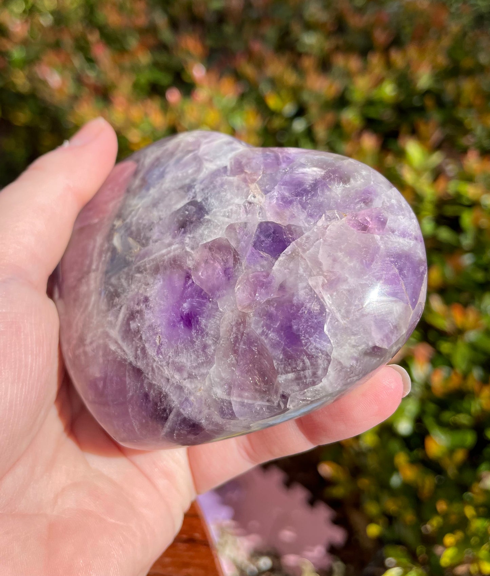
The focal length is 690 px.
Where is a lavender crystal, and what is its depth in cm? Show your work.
Position in the image: (233, 287)
Edge pixels: (63, 341), (417, 229)
Span in the image = √((417 − 63)² + (341 − 229)²) = 371 px
Physical span ≈ 9.3 cm
Depth = focal length × physical span ÷ span in the image = 690 × 9.3 ÷ 371 = 17.3 cm
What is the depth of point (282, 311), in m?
0.17
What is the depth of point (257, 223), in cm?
17.3
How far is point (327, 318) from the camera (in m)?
0.16
